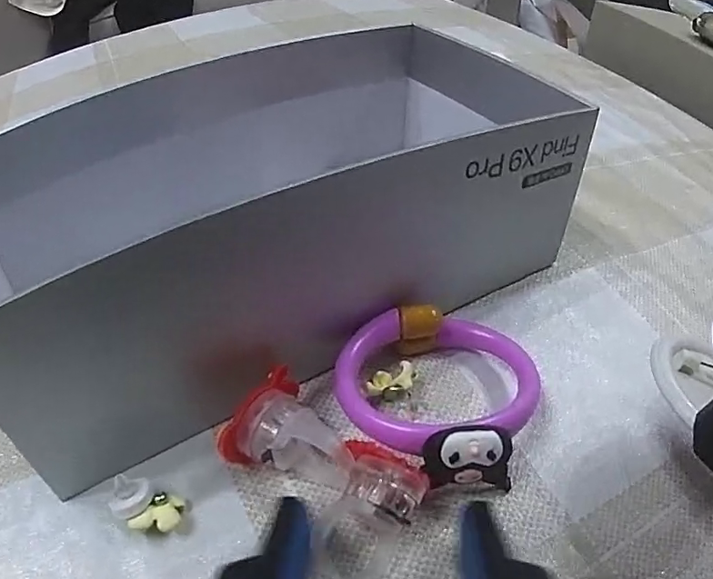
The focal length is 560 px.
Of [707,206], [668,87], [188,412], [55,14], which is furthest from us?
[55,14]

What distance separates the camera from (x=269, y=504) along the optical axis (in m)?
0.13

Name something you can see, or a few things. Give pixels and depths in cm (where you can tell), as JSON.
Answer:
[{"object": "open grey cardboard box", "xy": [198, 271], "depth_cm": 11.2}, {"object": "orange bead", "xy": [418, 319], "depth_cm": 15.3}, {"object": "red-and-clear plastic trinket", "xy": [270, 421]}, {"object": "black-and-white cartoon-face charm", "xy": [466, 460], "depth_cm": 11.9}, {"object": "clear plastic ring", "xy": [357, 554]}, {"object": "purple plastic bangle", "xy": [348, 391]}]

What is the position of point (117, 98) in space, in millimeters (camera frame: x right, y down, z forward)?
(-79, -66, 168)

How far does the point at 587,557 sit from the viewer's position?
0.12 meters

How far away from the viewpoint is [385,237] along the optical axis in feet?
0.44

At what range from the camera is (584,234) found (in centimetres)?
21.5

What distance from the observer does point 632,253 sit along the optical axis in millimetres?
208

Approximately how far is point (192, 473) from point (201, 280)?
0.176 ft

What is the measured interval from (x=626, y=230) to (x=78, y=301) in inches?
8.23

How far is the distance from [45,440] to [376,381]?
88mm

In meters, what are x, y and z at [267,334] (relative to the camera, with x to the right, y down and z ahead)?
(-0.021, 0.011, 0.133)

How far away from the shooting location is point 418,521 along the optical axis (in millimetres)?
125

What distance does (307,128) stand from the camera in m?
0.21

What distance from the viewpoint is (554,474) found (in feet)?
0.44

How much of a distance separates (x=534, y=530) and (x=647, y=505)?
0.112ft

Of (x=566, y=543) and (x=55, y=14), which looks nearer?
(x=566, y=543)

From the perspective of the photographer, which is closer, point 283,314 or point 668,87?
point 283,314
